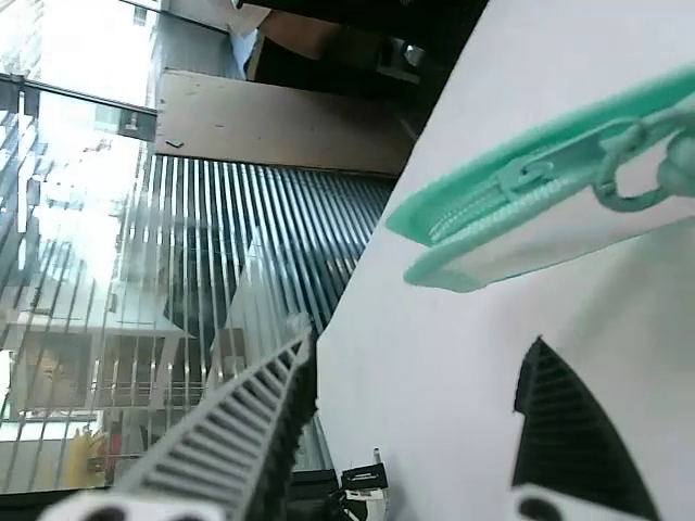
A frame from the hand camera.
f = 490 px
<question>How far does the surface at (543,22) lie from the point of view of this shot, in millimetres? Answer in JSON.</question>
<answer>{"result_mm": 415}</answer>
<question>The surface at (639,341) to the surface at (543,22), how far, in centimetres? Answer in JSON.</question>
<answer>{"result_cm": 27.4}</answer>
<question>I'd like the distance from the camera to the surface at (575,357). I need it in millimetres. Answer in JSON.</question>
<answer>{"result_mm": 352}</answer>
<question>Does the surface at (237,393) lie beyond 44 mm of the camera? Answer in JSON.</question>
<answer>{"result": true}</answer>
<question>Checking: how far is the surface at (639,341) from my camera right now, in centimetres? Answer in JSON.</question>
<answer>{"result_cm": 30.8}</answer>
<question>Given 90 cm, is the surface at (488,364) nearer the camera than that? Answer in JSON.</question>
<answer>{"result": true}</answer>
